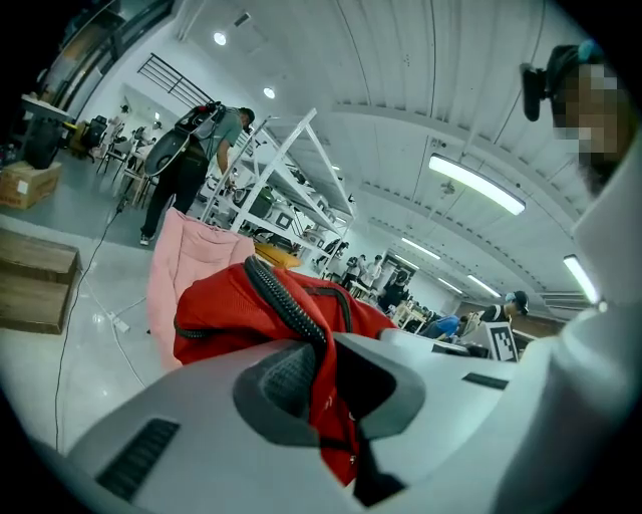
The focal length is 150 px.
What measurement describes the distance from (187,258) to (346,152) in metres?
2.853

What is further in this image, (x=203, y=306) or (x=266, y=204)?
(x=266, y=204)

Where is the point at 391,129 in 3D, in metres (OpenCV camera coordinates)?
(0.896, -1.610, 1.469)

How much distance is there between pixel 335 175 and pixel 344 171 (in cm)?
190.3

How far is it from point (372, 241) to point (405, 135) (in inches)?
130.52

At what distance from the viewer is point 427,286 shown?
423.8 cm

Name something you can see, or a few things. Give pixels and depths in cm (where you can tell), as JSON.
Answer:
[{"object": "person", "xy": [191, 161], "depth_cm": 89.0}, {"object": "seat", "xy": [171, 271]}, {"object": "black ribbed strap", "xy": [285, 306], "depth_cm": 9.0}]

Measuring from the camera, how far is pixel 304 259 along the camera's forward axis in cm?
283.3

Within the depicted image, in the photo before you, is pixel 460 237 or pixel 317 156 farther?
pixel 460 237

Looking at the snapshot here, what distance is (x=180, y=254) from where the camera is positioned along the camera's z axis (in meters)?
0.680

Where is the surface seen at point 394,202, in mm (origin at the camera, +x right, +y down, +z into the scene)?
(1528, -1123, 2841)

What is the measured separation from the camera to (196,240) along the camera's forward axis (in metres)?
0.746

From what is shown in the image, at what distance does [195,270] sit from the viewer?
75.0 centimetres

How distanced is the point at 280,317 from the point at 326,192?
2297mm

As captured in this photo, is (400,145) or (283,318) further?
(400,145)

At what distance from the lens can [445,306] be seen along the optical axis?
12.749 ft

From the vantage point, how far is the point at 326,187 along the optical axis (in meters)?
1.977

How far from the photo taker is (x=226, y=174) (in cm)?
115.9
